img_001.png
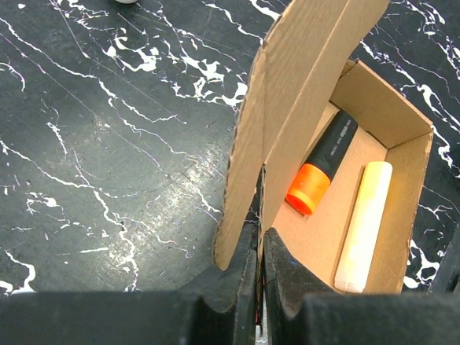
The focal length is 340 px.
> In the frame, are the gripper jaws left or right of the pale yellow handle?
Left
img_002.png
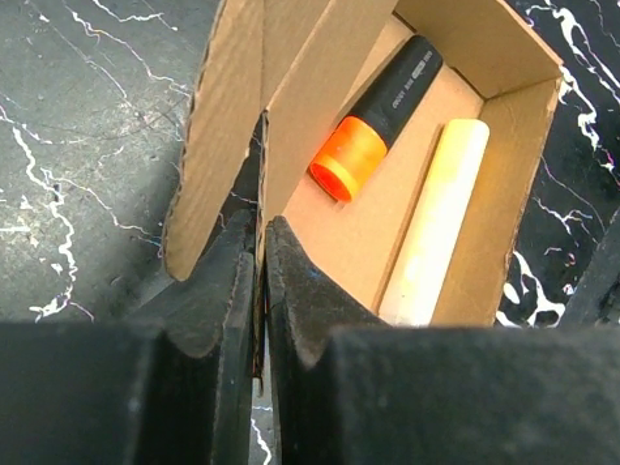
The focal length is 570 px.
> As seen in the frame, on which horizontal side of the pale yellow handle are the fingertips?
Left
